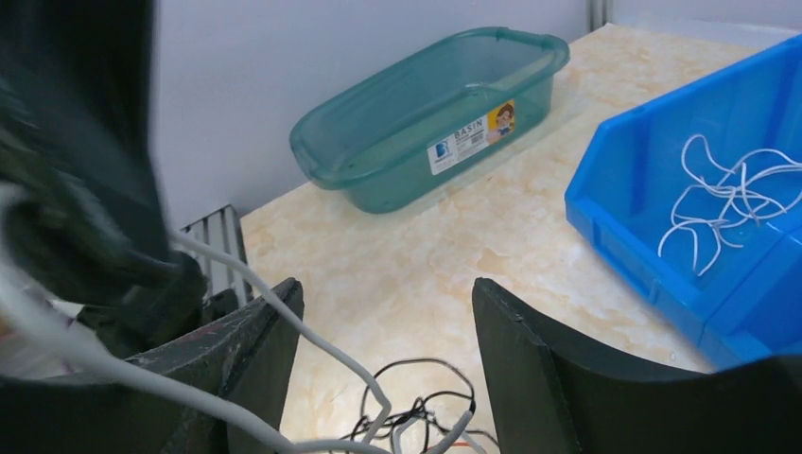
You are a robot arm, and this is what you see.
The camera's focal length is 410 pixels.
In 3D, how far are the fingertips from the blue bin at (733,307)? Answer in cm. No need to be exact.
roughly 21 cm
